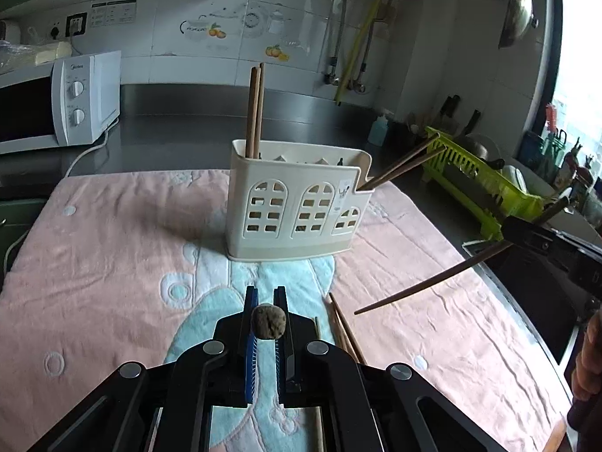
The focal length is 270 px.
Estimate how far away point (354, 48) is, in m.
0.903
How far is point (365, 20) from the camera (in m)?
0.844
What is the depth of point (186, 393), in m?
0.059
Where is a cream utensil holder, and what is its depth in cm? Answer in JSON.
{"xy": [296, 215], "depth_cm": 32.8}
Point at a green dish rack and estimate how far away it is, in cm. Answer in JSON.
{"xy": [480, 179], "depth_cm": 58.9}
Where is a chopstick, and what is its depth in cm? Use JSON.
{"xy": [268, 322], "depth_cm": 9.2}
